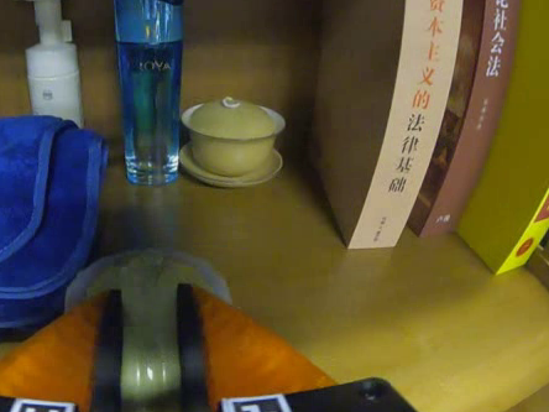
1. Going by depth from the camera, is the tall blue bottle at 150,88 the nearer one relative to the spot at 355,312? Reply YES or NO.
NO.
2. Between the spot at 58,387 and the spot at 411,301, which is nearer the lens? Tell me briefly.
The spot at 58,387, it seems.
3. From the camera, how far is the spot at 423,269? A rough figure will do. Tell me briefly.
About 29 centimeters.
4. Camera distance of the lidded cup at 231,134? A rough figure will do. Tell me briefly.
Somewhere near 31 centimeters.
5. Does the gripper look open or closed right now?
The gripper looks closed or nearly closed.
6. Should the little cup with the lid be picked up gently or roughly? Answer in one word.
Gently
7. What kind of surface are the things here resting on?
A wooden shelf
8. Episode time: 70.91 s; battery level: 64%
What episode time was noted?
70.91 s
